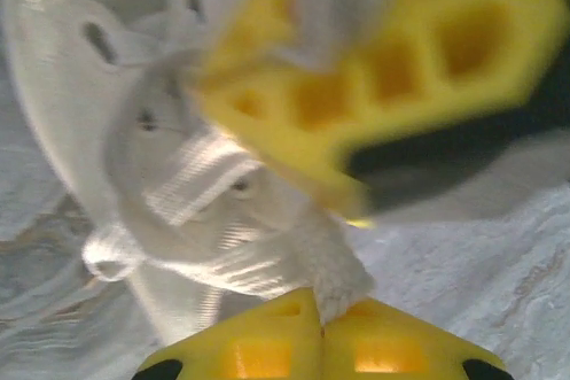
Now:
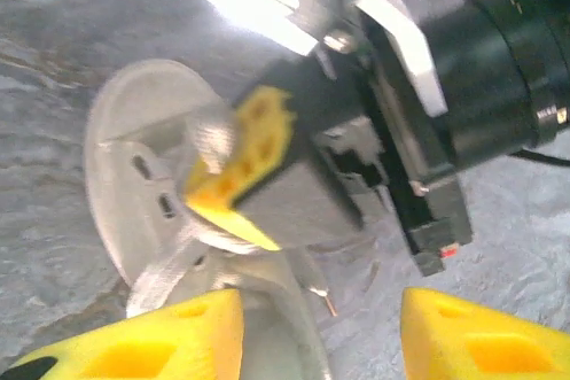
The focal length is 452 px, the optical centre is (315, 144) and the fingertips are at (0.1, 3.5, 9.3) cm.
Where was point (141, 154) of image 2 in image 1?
[98, 21]
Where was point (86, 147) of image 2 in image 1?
out of view
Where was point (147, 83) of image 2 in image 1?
out of view
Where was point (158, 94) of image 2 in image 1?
out of view
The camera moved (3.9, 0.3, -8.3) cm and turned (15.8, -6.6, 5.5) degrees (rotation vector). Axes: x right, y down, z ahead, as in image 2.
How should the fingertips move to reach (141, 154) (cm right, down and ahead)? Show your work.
Same point in image 1: (98, 21)
Lens distortion: small
Corrected for the turn = (98, 21) rotated by (-15.8, 6.6, -5.5) degrees = (160, 168)
Parallax in x = 160 - 141 = 19 px
Pixels from centre = 160 - 315 = -155 px
Depth = (focal length * move right - pixels from centre * move ahead) / parallax = (452 * 3.9 - (-155) * (-8.3)) / 19 = (1762.8 - 1286.5) / 19 = 476.3 / 19 = 25.1 cm
Right of the camera = (x - centre x) * depth / focal length = (141 - 315) * 25.1 / 452 = -9.7 cm
Down from the camera = (y - centre y) * depth / focal length = (154 - 144) * 25.1 / 452 = 0.6 cm
From the fingertips = (right, down, depth) - fingertips = (-9.7, 0.6, 25.1) - (0.1, 3.5, 9.3) = (-9.8, -2.9, 15.8) cm
Between the fingers? no
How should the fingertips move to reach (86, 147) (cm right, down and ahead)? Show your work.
Same point in image 1: out of view, so can't triangulate
Estimated depth: about 25.8 cm
Right of the camera = (x - centre x) * depth / focal length = (86 - 315) * 25.8 / 452 = -13.1 cm
Down from the camera = (y - centre y) * depth / focal length = (147 - 144) * 25.8 / 452 = 0.2 cm
From the fingertips = (right, down, depth) - fingertips = (-13.1, 0.2, 25.8) - (0.1, 3.5, 9.3) = (-13.2, -3.3, 16.5) cm
Between the fingers? no
